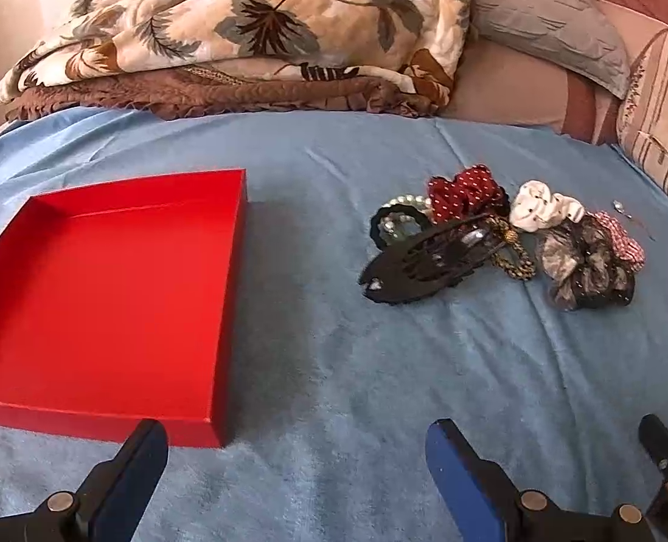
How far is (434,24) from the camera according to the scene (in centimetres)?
46.7

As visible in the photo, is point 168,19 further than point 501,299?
Yes

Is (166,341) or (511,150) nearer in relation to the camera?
(166,341)

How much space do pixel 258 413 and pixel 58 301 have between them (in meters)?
0.187

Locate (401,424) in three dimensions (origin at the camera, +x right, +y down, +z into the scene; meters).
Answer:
(0.038, 0.083, 0.192)

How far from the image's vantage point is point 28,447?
0.148 metres

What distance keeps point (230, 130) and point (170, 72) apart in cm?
17.2

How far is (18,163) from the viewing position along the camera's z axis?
41.7cm

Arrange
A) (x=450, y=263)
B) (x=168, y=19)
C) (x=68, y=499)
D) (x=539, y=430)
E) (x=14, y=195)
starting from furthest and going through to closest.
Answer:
1. (x=168, y=19)
2. (x=14, y=195)
3. (x=450, y=263)
4. (x=539, y=430)
5. (x=68, y=499)

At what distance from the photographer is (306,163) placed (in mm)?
401

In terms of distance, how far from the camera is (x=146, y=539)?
12.8 cm

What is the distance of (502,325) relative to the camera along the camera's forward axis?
0.253m

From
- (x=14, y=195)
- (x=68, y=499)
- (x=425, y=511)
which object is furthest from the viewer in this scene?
(x=14, y=195)

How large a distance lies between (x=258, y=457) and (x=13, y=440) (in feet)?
0.528

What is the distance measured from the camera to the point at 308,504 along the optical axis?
0.155 meters

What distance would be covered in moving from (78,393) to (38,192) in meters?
0.329

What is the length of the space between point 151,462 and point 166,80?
1.935ft

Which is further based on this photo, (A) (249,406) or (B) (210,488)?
(A) (249,406)

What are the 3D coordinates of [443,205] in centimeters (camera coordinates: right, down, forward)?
(8.9, -5.5, 29.5)

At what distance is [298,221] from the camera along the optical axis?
0.324 meters

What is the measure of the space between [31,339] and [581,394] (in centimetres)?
40.0

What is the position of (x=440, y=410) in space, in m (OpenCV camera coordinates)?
(0.064, 0.079, 0.201)

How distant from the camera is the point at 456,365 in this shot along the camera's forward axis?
0.226 m
